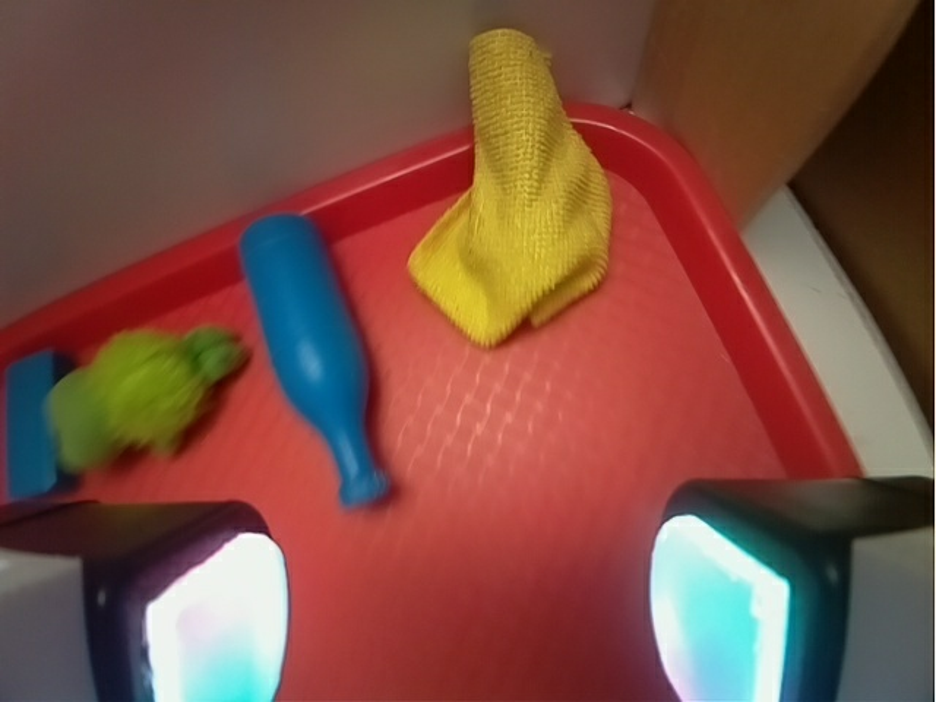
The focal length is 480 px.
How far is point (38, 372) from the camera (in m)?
0.193
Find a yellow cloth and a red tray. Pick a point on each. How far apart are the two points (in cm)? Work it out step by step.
Yellow cloth: at (518, 249), depth ≈ 15.3 cm
Red tray: at (534, 454), depth ≈ 16.9 cm
Offset across the image ≈ 6.9 cm
Depth offset = 16.9 − 15.3 = 1.6 cm
Total distance = √(offset across the image² + depth offset²) = √(6.9² + 1.6²) = 7.1 cm
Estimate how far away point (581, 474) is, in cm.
16.5
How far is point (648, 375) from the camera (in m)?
0.171
